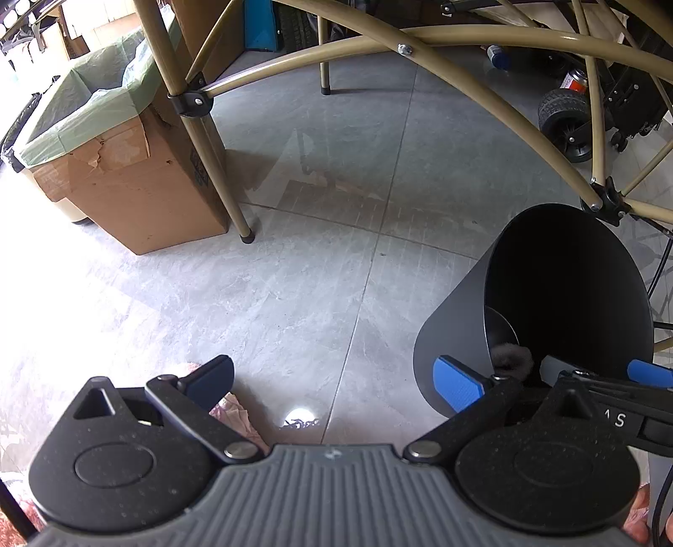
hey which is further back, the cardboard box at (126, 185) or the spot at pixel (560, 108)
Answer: The spot at pixel (560, 108).
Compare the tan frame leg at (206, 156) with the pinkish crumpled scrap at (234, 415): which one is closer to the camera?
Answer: The tan frame leg.
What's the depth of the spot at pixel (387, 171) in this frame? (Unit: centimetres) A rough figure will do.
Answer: 58 centimetres.
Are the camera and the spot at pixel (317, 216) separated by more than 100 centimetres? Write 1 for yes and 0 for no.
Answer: 0
